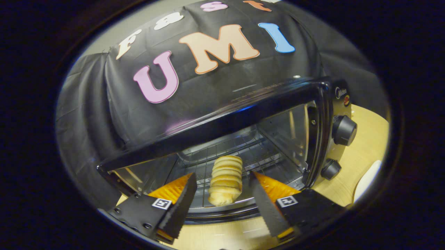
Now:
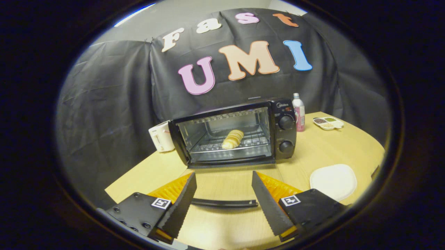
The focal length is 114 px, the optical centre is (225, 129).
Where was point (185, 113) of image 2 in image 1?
[151, 129]
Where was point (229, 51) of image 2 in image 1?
[193, 39]
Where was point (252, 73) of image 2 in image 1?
[226, 60]
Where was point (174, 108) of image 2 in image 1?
[137, 125]
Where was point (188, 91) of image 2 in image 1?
[148, 100]
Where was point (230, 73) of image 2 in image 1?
[197, 65]
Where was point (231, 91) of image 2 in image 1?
[202, 89]
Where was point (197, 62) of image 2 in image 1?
[154, 61]
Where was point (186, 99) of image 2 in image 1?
[148, 111]
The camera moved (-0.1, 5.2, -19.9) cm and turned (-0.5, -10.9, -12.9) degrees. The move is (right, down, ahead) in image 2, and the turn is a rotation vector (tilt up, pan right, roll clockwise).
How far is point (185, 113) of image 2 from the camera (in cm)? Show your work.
Match in image 1: (151, 129)
Lens distortion: too large to triangulate
Estimated depth: about 86.5 cm
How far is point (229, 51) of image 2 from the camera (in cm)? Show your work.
Match in image 1: (193, 39)
Lens distortion: too large to triangulate
Estimated depth: about 60.8 cm
